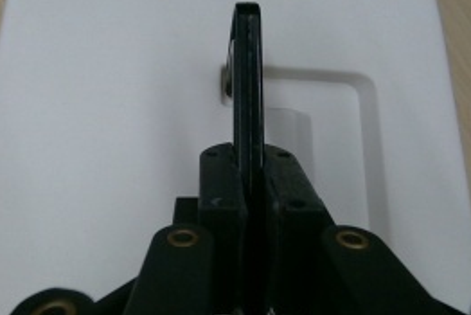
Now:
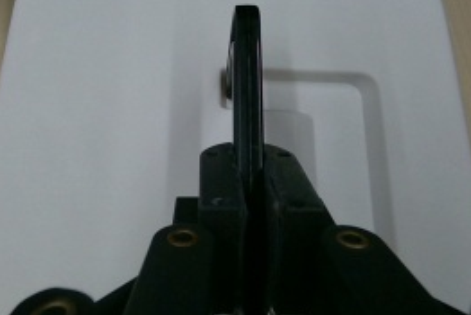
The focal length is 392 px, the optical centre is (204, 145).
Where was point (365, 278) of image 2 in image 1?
on the gripper
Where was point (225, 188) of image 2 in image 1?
on the gripper
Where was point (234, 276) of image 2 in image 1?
on the gripper
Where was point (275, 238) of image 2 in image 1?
on the gripper
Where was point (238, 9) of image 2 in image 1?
moved
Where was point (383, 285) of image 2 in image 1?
on the gripper
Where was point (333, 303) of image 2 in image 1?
on the gripper
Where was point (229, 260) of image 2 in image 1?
on the gripper
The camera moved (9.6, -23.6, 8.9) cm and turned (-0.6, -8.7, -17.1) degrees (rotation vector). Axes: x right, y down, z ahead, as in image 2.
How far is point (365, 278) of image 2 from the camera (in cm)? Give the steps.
Same point in image 1: it moves with the camera, so can't triangulate
Depth ≈ 5.9 cm
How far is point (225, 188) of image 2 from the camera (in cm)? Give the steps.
Same point in image 1: it moves with the camera, so can't triangulate
Depth ≈ 8.1 cm
